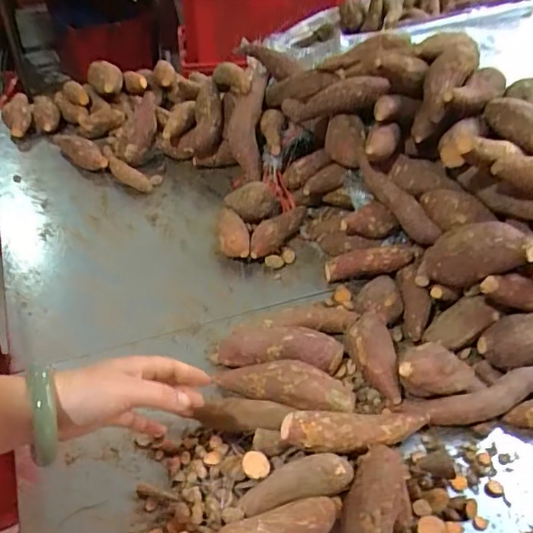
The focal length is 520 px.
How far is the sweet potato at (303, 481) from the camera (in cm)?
51.4
